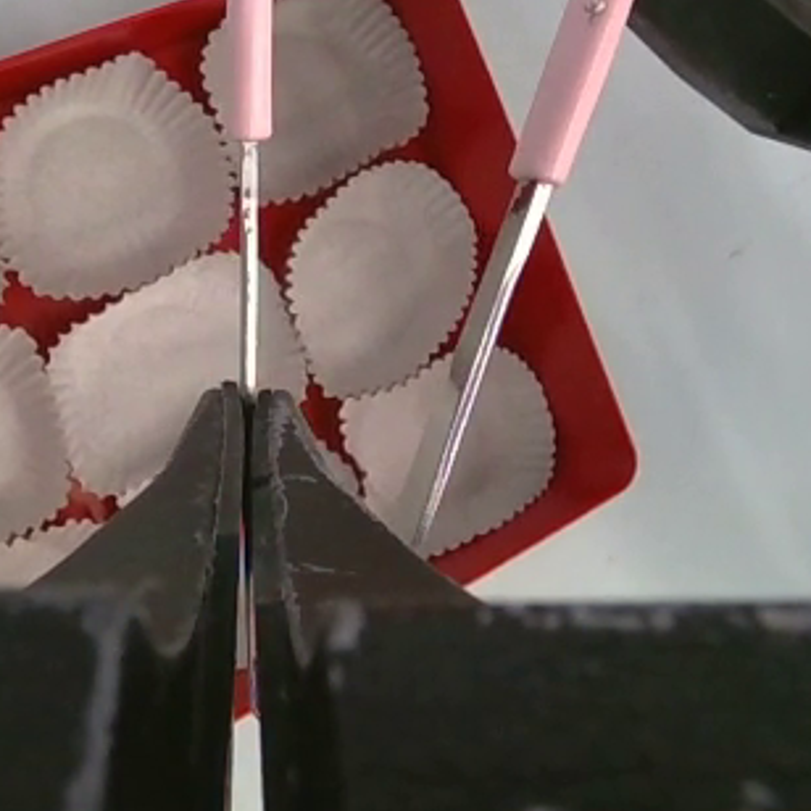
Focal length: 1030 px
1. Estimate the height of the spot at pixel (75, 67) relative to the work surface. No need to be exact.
3 cm
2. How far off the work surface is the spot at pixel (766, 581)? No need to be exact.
0 cm
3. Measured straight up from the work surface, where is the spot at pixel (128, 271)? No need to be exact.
2 cm
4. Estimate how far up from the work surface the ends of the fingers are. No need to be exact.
20 cm
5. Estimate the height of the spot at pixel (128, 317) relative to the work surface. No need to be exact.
2 cm
